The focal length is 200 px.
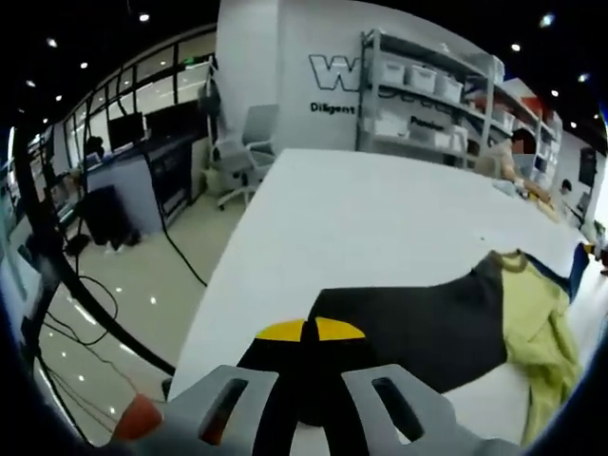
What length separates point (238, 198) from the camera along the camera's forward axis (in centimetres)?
215.6

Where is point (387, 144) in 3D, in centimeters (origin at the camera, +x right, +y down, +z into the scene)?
(95.2, -99.4, 216.8)

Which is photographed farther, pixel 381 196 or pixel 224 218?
pixel 224 218

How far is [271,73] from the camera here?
5.290 ft

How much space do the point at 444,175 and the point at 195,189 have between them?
223.8 centimetres

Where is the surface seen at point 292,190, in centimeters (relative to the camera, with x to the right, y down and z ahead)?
(-3.6, -8.1, 44.2)

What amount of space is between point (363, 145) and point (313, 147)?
59.8cm

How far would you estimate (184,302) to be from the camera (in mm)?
1050

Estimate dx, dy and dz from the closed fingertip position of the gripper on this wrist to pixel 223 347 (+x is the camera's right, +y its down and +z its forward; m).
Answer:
(-0.078, 0.064, 0.032)

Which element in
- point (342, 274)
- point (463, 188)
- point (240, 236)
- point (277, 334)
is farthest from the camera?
point (463, 188)

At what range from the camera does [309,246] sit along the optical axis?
0.286 metres

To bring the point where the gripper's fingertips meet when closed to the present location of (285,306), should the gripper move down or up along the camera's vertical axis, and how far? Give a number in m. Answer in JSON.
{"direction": "down", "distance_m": 0.034}

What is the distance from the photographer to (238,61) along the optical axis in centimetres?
148.8

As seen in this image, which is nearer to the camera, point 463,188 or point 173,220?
point 463,188

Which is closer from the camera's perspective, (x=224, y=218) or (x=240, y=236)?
(x=240, y=236)

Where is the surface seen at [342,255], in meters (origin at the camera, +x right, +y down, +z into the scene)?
(0.047, 0.038, 0.273)

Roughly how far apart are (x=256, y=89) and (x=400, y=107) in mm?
1712

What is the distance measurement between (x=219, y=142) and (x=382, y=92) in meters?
1.958

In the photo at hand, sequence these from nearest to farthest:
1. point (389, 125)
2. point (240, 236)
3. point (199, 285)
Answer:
point (240, 236)
point (199, 285)
point (389, 125)

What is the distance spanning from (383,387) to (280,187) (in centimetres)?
43.6

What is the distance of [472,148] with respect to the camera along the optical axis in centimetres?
193.8

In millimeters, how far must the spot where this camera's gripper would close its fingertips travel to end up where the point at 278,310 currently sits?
87

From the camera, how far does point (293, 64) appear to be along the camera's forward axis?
174.3cm

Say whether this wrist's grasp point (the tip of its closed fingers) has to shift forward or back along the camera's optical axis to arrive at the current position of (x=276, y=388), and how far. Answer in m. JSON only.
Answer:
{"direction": "back", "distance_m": 0.074}

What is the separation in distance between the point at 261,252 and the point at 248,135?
183.5 cm

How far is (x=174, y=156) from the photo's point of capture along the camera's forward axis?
1.453 metres

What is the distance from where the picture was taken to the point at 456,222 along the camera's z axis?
354 mm
